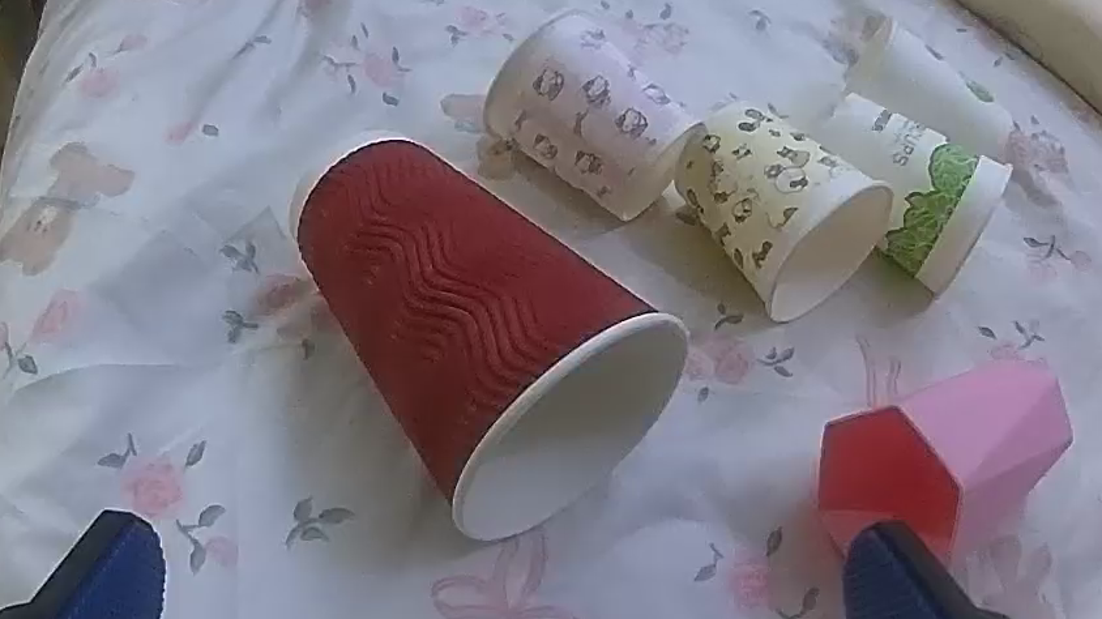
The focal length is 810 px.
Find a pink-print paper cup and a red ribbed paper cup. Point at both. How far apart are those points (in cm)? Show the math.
Pink-print paper cup: at (589, 115), depth ~ 30.2 cm
Red ribbed paper cup: at (472, 317), depth ~ 21.3 cm
Offset across the image ~ 8.5 cm
Depth offset = 30.2 - 21.3 = 8.9 cm
Straight-line distance = sqrt(offset across the image**2 + depth offset**2) = sqrt(8.5**2 + 8.9**2) = 12.3 cm
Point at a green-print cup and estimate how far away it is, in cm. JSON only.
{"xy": [928, 206], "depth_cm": 29.8}
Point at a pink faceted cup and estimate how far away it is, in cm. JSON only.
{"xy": [955, 455], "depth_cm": 21.4}
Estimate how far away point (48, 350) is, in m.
0.241
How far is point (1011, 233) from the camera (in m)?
0.366
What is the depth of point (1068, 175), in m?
0.377
